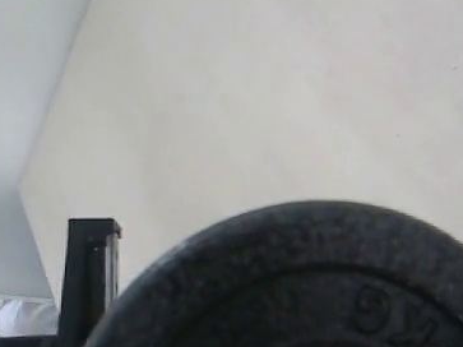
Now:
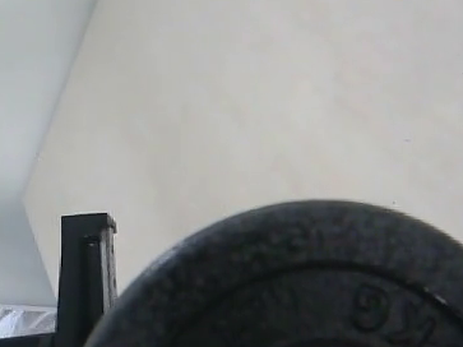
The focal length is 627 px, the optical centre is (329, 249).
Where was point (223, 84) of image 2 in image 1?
[219, 80]
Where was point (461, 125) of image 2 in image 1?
[450, 124]
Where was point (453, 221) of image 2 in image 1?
[441, 219]
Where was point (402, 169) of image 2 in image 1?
[392, 166]
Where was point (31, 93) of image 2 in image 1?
[30, 86]
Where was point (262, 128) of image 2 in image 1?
[256, 124]
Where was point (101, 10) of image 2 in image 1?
[102, 5]
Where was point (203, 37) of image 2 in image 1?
[201, 33]
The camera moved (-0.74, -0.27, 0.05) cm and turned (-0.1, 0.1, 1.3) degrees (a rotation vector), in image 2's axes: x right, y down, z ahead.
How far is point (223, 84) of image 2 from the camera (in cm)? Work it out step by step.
Same point in image 1: (219, 80)
Lens distortion: small
Corrected for the turn = (219, 80) rotated by (0.1, -0.1, -1.3) degrees = (214, 81)
Shift in x = 214 - 223 = -9 px, too small to triangulate
Depth ≈ 50.3 cm
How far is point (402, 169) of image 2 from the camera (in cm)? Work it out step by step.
Same point in image 1: (392, 166)
Lens distortion: small
Corrected for the turn = (392, 166) rotated by (0.1, -0.1, -1.3) degrees = (389, 164)
Shift in x = 389 - 402 = -13 px
Pixels from centre = 389 - 329 = 60 px
Depth = (focal length · move right - pixels from centre · move ahead) / shift = (627 · (-0.74) - 60 · 0.05) / (-13) = (-463.98 - 3) / (-13) = -466.98 / (-13) = 35.9 cm
